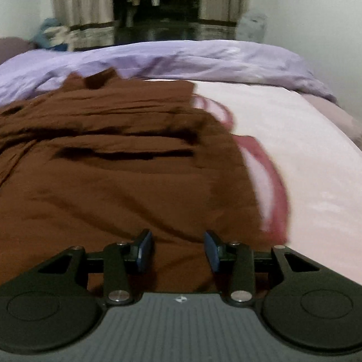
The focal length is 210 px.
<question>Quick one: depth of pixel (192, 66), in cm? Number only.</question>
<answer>53.9</answer>
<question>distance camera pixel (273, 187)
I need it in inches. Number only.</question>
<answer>7.9</answer>
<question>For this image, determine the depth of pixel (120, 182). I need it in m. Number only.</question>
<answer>0.188</answer>
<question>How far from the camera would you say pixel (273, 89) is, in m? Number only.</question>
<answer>0.523</answer>
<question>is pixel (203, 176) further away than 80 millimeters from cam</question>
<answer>Yes</answer>
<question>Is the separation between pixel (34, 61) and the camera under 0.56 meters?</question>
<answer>No</answer>
